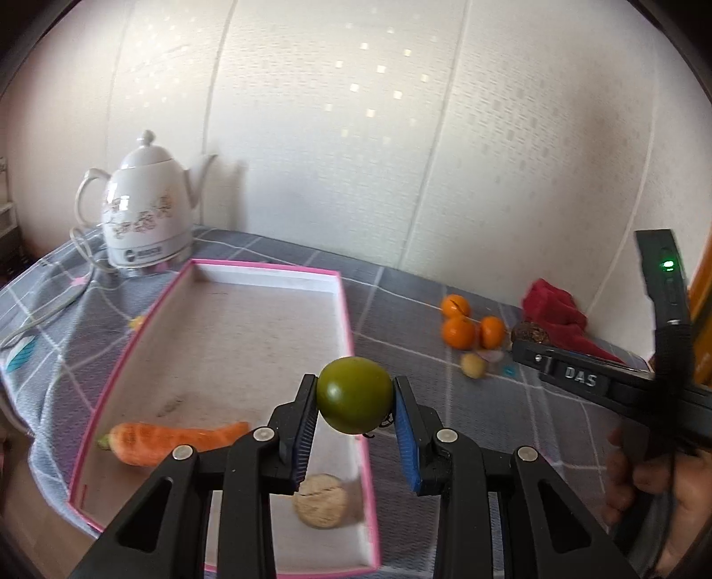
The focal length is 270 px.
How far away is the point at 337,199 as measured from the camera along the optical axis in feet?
1.325

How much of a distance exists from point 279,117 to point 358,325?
1.132 feet

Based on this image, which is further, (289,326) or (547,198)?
(547,198)

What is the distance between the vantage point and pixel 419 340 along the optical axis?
0.992ft

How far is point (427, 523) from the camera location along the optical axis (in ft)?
0.458

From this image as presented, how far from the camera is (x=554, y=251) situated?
1.197 feet

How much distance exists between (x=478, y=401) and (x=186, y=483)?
0.845 feet

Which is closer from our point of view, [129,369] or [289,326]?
[129,369]

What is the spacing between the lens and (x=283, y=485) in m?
0.065

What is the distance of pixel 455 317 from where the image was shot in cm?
30.0

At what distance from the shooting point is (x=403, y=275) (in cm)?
42.5

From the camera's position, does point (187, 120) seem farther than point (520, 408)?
Yes

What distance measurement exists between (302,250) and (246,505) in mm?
415

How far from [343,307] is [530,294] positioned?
0.317 meters

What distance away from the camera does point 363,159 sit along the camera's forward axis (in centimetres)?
36.3

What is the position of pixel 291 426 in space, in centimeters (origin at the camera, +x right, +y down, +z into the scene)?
(-2.1, 3.8, 8.3)

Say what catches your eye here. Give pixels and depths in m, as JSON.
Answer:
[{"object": "small yellowish fruit", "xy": [473, 365], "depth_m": 0.258}, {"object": "white floral kettle", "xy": [143, 209], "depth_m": 0.253}, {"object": "oranges", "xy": [459, 332], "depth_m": 0.291}, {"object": "round green fruit", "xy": [354, 394], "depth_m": 0.102}, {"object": "pink-edged white box", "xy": [267, 334], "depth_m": 0.260}, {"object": "carrot", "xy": [169, 441], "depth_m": 0.126}]

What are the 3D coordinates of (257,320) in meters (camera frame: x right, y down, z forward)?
(-0.100, 0.011, 0.273)
